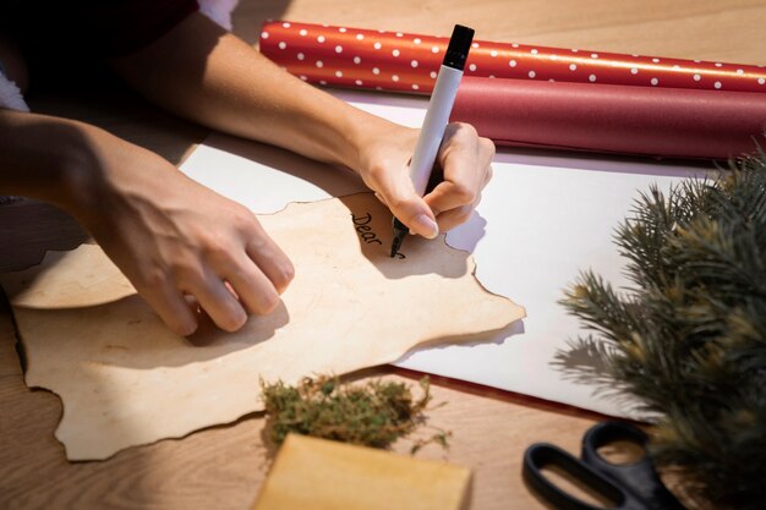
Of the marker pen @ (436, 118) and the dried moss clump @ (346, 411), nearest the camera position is the dried moss clump.
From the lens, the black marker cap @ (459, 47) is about 0.611 metres away.
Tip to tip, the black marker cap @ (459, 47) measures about 0.021 metres.
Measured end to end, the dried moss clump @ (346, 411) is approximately 0.083 metres.
